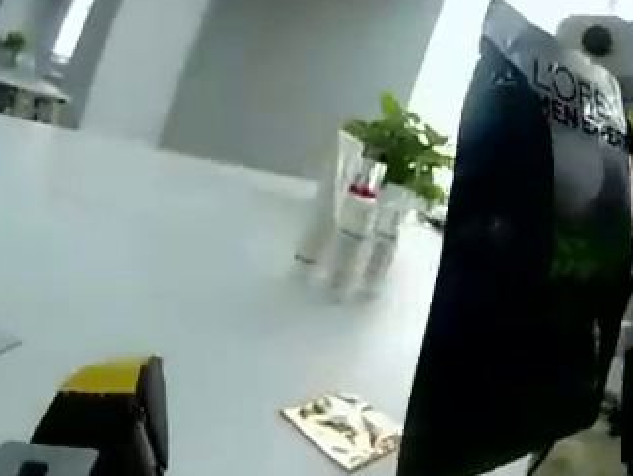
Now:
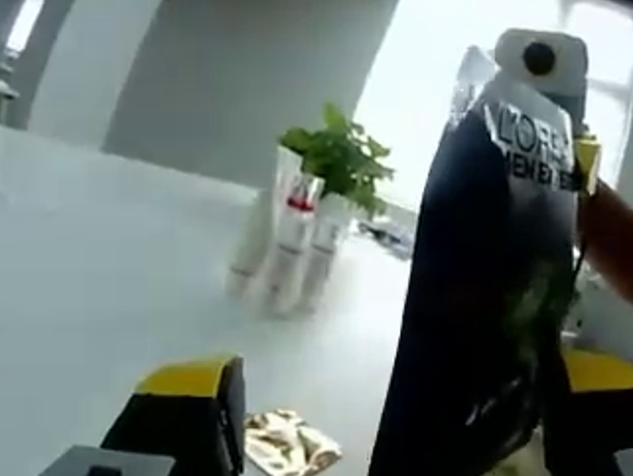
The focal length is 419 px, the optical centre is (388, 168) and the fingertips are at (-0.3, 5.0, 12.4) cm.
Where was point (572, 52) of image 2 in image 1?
[630, 35]
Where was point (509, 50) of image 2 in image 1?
[569, 34]
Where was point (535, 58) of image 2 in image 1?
[593, 40]
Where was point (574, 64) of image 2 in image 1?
[632, 47]
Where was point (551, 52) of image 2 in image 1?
[607, 34]
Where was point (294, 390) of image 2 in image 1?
[359, 374]
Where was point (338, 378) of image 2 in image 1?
[402, 362]
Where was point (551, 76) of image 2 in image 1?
[610, 57]
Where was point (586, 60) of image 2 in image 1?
out of view
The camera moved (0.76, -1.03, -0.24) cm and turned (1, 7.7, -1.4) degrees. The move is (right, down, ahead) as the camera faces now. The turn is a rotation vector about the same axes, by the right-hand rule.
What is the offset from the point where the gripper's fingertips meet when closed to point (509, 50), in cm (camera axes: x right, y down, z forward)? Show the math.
Match in image 1: (569, 34)
Lens distortion: too large to triangulate
Depth by eye ≈ 26.7 cm
Right of the camera ≈ 8.2 cm
Down from the camera ≈ -8.0 cm
From the fingertips = (right, down, depth) - fingertips = (8.2, -8.0, 26.7) - (-0.3, 5.0, 12.4) = (8.5, -13.0, 14.3) cm
Between the fingers? no
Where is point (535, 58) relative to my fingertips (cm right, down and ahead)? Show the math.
Match in image 1: (593, 40)
Lens distortion: too large to triangulate
Depth by eye ≈ 26.4 cm
Right of the camera ≈ 10.0 cm
Down from the camera ≈ -7.5 cm
From the fingertips = (right, down, depth) - fingertips = (10.0, -7.5, 26.4) - (-0.3, 5.0, 12.4) = (10.3, -12.5, 14.0) cm
Between the fingers? no
